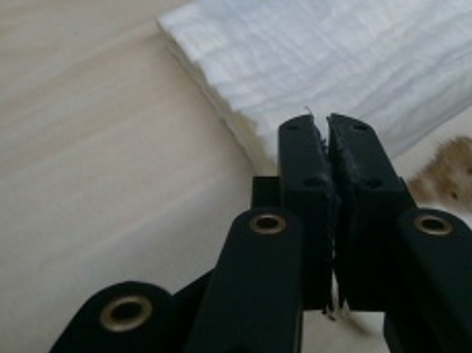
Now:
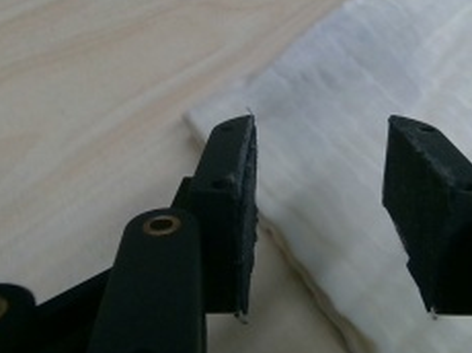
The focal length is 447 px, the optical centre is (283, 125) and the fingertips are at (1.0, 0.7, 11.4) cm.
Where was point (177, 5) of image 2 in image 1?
out of view
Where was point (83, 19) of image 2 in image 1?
out of view
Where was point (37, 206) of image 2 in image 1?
[51, 93]
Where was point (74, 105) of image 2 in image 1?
[87, 30]
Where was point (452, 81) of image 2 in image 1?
[357, 6]
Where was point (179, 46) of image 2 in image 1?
out of view
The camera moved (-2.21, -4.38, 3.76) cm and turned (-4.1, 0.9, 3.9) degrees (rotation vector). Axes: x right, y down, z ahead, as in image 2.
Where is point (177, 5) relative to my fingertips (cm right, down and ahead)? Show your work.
In image 1: out of view, so can't triangulate
Depth ≈ 18.1 cm
Right of the camera = (x - centre x) * depth / focal length = (177 - 283) * 18.1 / 447 = -4.3 cm
Down from the camera = (y - centre y) * depth / focal length = (5 - 125) * 18.1 / 447 = -4.9 cm
From the fingertips = (right, down, depth) - fingertips = (-4.3, -4.9, 18.1) - (1.0, 0.7, 11.4) = (-5.3, -5.6, 6.7) cm
Would the fingertips close on that exact spot? no
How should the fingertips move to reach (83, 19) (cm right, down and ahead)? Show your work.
In image 1: out of view, so can't triangulate
Depth ≈ 17.4 cm
Right of the camera = (x - centre x) * depth / focal length = (83 - 283) * 17.4 / 447 = -7.8 cm
Down from the camera = (y - centre y) * depth / focal length = (19 - 125) * 17.4 / 447 = -4.1 cm
From the fingertips = (right, down, depth) - fingertips = (-7.8, -4.1, 17.4) - (1.0, 0.7, 11.4) = (-8.8, -4.8, 6.0) cm
Would the fingertips close on that exact spot? no
